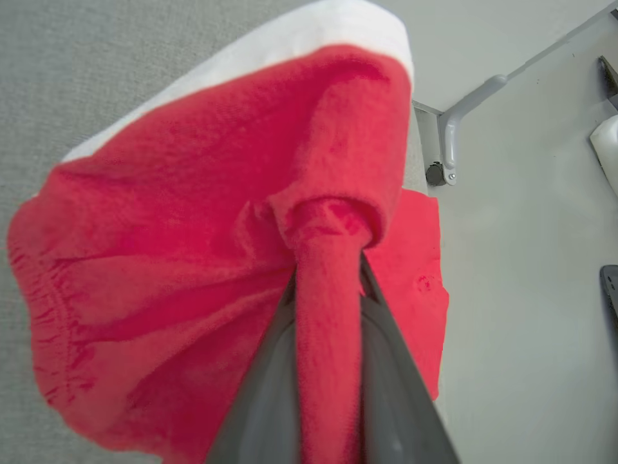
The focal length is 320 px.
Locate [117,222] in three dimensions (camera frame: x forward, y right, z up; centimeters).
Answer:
(13.5, -8.1, 0.4)

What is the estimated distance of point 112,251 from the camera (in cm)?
13.6

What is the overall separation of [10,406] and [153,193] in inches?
4.72

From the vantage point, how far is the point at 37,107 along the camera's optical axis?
0.559ft

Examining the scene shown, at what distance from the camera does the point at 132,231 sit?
0.447 ft

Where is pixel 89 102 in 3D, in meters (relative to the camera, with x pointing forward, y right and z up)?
(0.185, -0.128, 0.076)

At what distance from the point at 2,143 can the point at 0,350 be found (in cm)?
10.2

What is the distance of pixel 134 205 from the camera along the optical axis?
13.6cm

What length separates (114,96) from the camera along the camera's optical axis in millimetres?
192

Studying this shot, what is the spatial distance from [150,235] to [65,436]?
10.9 cm

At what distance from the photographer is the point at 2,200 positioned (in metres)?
0.155

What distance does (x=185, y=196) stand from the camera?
0.436 ft

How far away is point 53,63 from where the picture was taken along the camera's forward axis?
0.590 feet

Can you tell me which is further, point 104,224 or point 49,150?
point 49,150
